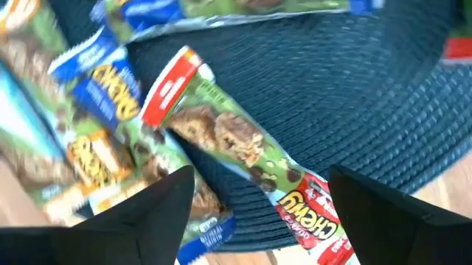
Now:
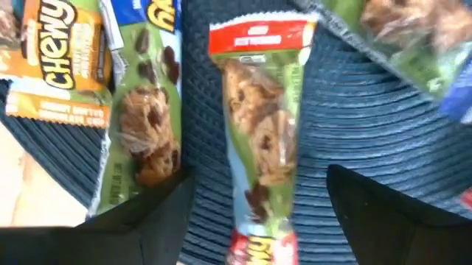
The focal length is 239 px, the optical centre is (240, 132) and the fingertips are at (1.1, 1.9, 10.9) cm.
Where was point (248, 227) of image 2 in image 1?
[274, 198]
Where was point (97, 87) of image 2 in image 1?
[128, 172]
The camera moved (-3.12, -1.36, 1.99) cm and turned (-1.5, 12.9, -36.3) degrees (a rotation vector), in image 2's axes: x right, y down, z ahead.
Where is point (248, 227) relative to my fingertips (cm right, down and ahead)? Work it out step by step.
Match in image 1: (274, 198)
Lens distortion: small
With the camera's turn undone = (274, 198) rotated by (1.5, -12.9, 36.3) degrees = (179, 183)
Shift in x = 179 - 248 = -69 px
Pixels from centre = 179 - 240 = -61 px
Depth = (focal length * move right - pixels from centre * move ahead) / shift = (239 * (-3.12) - (-61) * 1.99) / (-69) = (-745.68 - (-121.39)) / (-69) = -624.29 / (-69) = 9.0 cm
Right of the camera = (x - centre x) * depth / focal length = (248 - 240) * 9.0 / 239 = 0.3 cm
Down from the camera = (y - centre y) * depth / focal length = (227 - 132) * 9.0 / 239 = 3.6 cm
From the fingertips = (right, down, depth) - fingertips = (0.3, 3.6, 9.0) - (1.1, 1.9, 10.9) = (-0.8, 1.7, -1.9) cm
Between the fingers? maybe
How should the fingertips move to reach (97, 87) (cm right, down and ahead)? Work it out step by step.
Match in image 1: (128, 172)
Lens distortion: small
With the camera's turn undone = (128, 172) rotated by (1.5, -12.9, 36.3) degrees = (56, 68)
Shift in x = 56 - 97 = -41 px
Pixels from centre = 56 - 240 = -184 px
Depth = (focal length * move right - pixels from centre * move ahead) / shift = (239 * (-3.12) - (-184) * 1.99) / (-41) = (-745.68 - (-366.16)) / (-41) = -379.52 / (-41) = 9.3 cm
Right of the camera = (x - centre x) * depth / focal length = (97 - 240) * 9.3 / 239 = -5.6 cm
Down from the camera = (y - centre y) * depth / focal length = (87 - 132) * 9.3 / 239 = -1.8 cm
From the fingertips = (right, down, depth) - fingertips = (-5.6, -1.8, 9.3) - (1.1, 1.9, 10.9) = (-6.7, -3.7, -1.6) cm
Between the fingers? no
